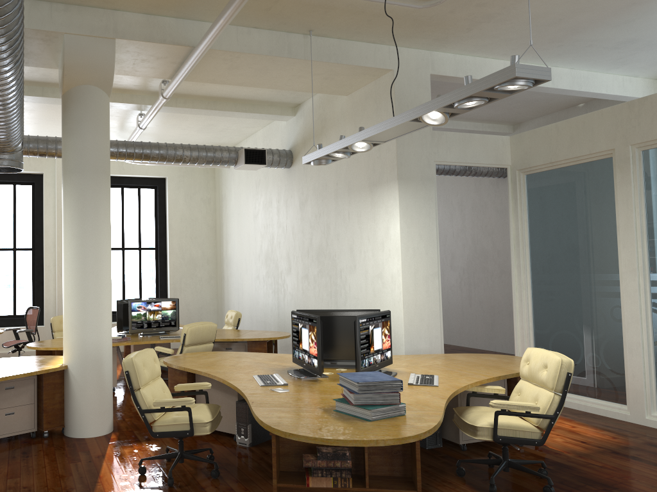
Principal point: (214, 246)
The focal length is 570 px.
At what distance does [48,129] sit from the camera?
34.7ft

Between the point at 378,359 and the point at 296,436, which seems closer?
the point at 296,436

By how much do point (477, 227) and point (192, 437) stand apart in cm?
870

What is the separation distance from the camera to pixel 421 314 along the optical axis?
22.8 ft

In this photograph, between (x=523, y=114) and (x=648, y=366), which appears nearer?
(x=648, y=366)

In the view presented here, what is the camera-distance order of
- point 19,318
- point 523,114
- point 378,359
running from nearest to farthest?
point 378,359 → point 523,114 → point 19,318

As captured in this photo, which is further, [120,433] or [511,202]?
[511,202]

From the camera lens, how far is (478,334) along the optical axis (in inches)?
468

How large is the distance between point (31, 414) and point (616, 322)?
6.40 meters

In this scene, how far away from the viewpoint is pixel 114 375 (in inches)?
324

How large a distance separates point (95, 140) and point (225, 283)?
7226 millimetres

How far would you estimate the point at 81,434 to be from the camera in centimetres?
588

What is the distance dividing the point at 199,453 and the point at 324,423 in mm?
2171

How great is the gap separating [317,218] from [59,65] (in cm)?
441

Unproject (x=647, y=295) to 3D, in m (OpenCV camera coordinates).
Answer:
(4.51, 0.51, 5.93)

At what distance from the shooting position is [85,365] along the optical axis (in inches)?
233

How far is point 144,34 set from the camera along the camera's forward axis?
6016 millimetres

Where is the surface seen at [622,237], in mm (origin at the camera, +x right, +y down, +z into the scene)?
(4382, -93, 6114)

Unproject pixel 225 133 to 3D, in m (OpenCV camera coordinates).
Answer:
(0.21, -2.22, 11.19)

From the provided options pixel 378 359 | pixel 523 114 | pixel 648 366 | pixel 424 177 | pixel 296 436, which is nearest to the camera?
pixel 296 436

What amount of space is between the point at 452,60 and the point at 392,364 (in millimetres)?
4137

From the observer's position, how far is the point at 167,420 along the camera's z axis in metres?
4.55

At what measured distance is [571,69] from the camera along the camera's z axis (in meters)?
7.96
